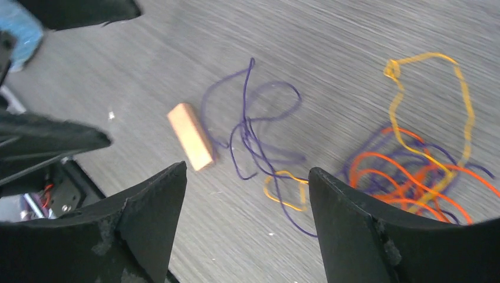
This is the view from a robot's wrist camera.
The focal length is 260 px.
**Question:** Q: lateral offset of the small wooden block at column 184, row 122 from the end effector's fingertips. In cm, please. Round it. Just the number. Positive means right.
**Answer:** -7

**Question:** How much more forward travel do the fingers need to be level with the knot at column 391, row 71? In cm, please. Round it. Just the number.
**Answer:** 10

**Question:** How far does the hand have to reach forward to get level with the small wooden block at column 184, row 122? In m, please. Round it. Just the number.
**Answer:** 0.11

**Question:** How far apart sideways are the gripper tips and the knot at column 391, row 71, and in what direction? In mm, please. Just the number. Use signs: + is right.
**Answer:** +118

